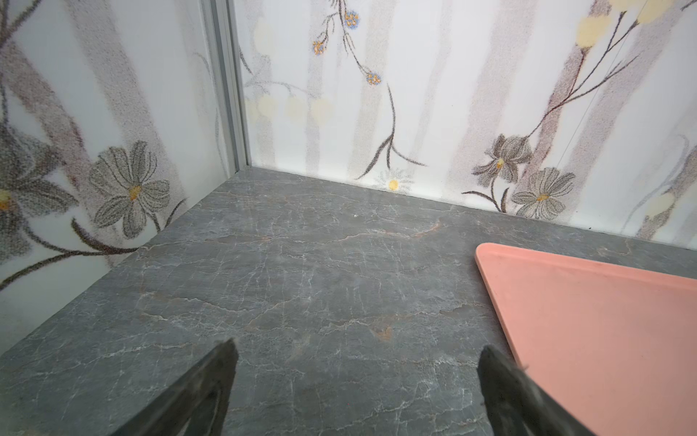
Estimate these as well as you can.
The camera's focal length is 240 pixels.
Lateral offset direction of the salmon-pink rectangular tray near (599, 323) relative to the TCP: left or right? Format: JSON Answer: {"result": "right"}
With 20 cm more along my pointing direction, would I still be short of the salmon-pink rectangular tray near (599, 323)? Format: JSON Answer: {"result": false}
